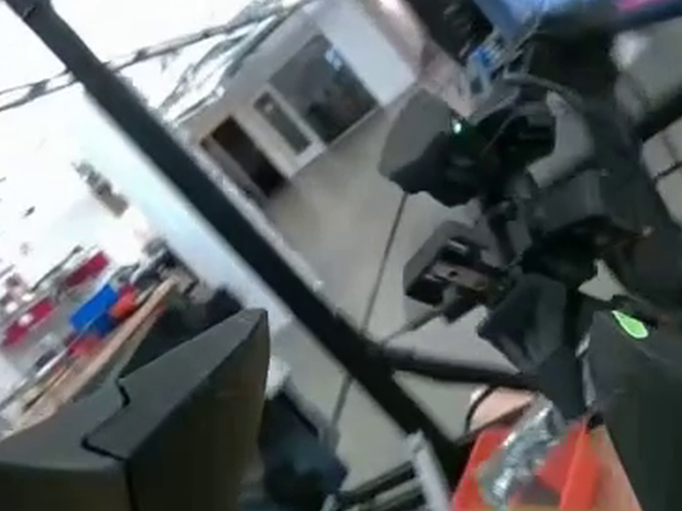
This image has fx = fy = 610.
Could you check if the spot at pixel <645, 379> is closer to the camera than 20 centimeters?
yes
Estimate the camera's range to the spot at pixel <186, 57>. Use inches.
188.5 inches
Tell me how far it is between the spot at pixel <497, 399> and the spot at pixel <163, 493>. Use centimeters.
86.5 centimeters
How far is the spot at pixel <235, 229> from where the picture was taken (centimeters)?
69.8 centimeters
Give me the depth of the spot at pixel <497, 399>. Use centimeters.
87.7 centimeters
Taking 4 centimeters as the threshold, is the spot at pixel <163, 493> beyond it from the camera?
yes
